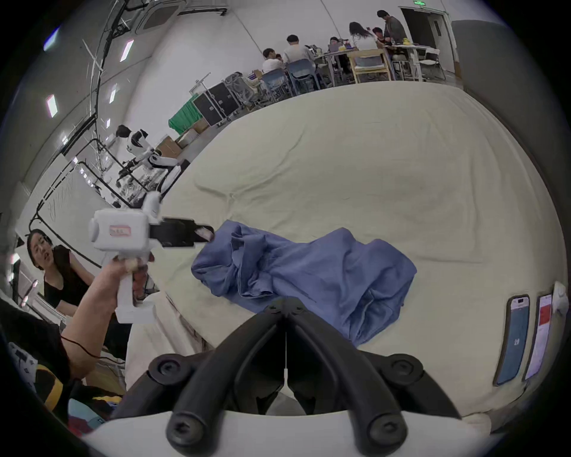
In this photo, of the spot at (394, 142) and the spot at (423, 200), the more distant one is the spot at (394, 142).
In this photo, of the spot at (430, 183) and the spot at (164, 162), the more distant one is the spot at (164, 162).
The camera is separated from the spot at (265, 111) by 1129 millimetres.
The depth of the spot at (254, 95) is 2906 millimetres.
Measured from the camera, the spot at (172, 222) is 247 millimetres away.
